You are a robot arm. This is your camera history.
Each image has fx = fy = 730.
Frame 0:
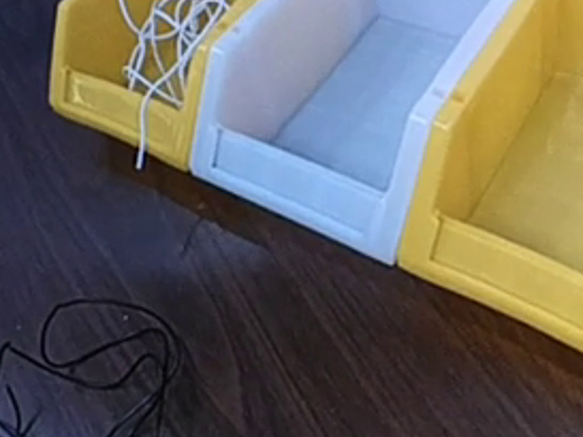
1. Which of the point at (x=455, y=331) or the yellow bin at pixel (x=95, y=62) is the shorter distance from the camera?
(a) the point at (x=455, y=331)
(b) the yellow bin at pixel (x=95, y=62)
a
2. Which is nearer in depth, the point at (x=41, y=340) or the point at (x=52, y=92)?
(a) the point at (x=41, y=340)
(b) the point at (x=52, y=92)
a
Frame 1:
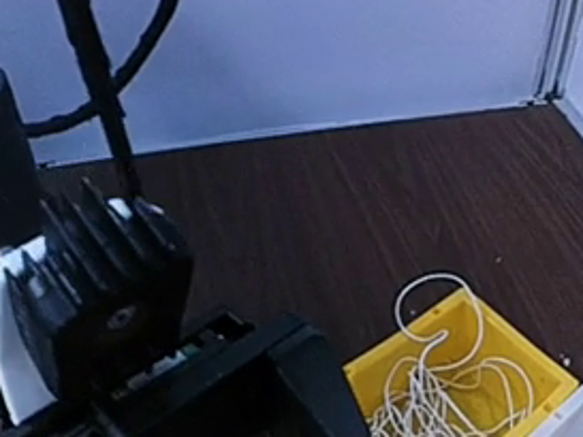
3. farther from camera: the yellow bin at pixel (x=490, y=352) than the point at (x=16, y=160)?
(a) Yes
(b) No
a
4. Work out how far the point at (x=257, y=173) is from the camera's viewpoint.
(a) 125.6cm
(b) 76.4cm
b
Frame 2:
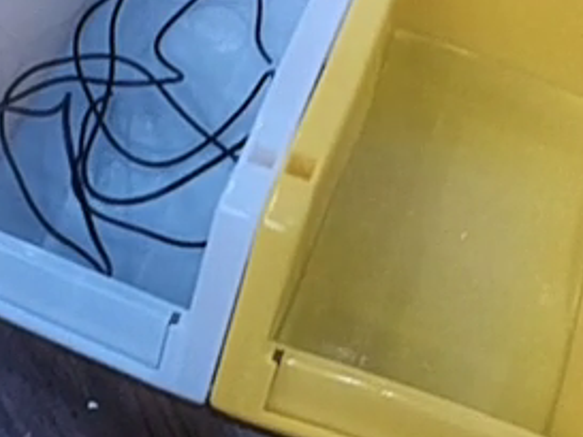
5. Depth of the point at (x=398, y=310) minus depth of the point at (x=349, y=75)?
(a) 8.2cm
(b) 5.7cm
b
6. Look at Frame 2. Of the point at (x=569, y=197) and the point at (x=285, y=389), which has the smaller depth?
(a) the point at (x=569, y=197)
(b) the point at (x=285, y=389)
b
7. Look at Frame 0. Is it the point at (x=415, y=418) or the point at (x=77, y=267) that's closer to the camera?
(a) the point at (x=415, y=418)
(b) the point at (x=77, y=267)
a
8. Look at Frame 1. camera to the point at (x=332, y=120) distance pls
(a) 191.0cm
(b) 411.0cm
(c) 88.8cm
c
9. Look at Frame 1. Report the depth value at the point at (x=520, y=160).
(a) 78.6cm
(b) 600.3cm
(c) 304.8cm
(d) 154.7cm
a
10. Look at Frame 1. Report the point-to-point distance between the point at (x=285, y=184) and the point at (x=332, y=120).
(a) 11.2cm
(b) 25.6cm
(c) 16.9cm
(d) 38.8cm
c
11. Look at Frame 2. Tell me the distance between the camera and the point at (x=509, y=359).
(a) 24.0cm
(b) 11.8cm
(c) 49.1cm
a
